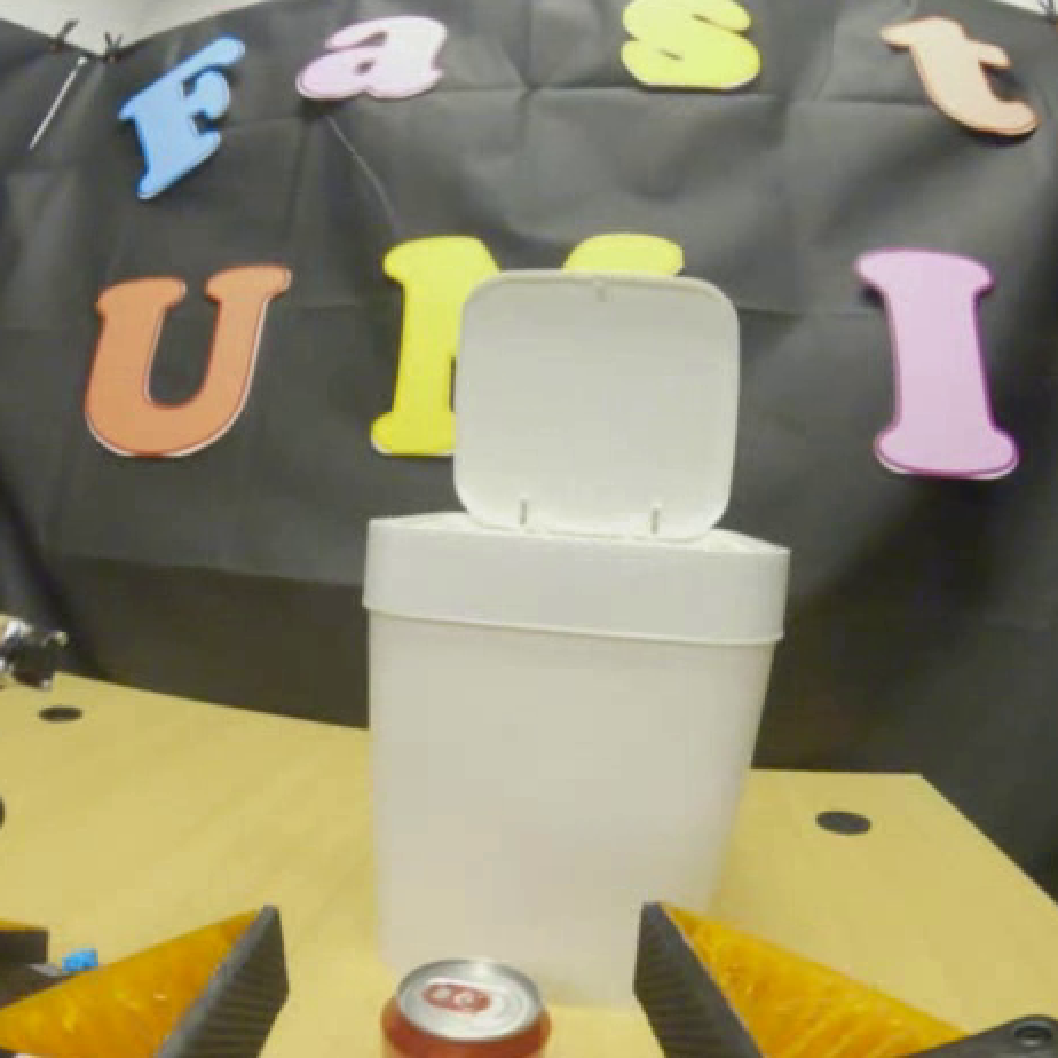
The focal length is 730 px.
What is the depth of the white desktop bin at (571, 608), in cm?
33.5
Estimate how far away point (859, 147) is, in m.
0.635
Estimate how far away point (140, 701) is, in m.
0.881
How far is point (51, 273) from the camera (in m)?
0.889
